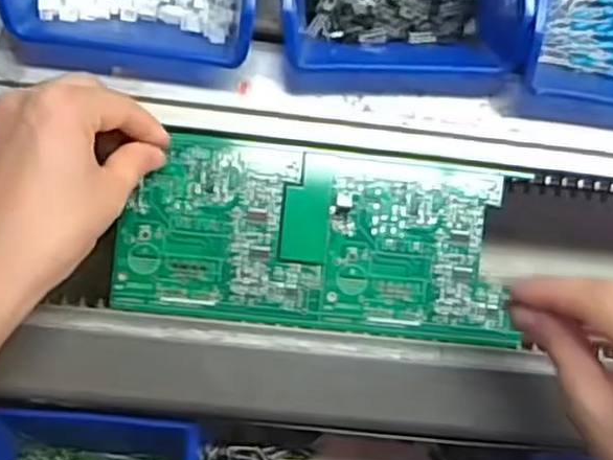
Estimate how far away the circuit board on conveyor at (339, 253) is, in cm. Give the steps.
Edges: (114, 250), (503, 290)
Physical size ~ 20.9 cm
Apparent size = sqrt((503 - 114)**2 + (290 - 250)**2) = 391 px
Focal length ~ 760 px
Depth = focal length * physical size / apparent size = 760 * 20.9 / 391 = 40.6 cm
